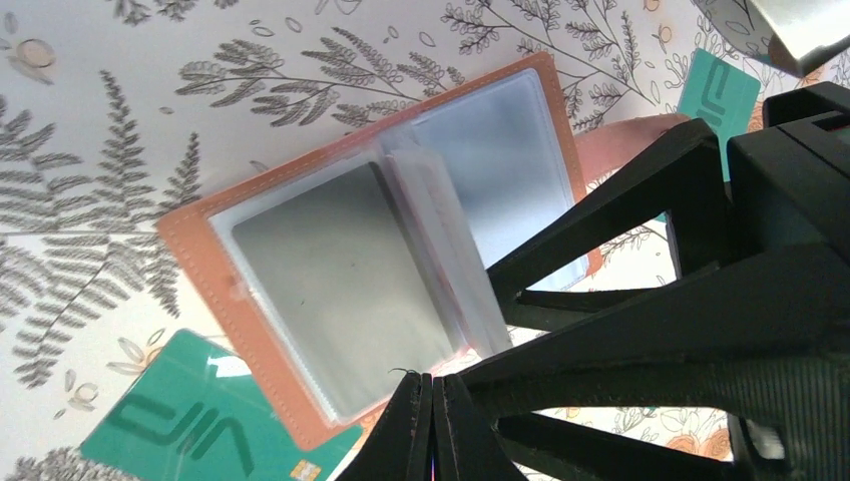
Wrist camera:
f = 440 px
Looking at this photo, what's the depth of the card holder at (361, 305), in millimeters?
169 millimeters from the camera.
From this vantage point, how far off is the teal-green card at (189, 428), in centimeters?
I'd estimate 15.7 centimeters.
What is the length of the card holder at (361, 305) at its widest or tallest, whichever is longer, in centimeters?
Approximately 16.0 centimeters.
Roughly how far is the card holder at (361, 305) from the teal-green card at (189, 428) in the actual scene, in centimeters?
Roughly 7.6 centimeters.
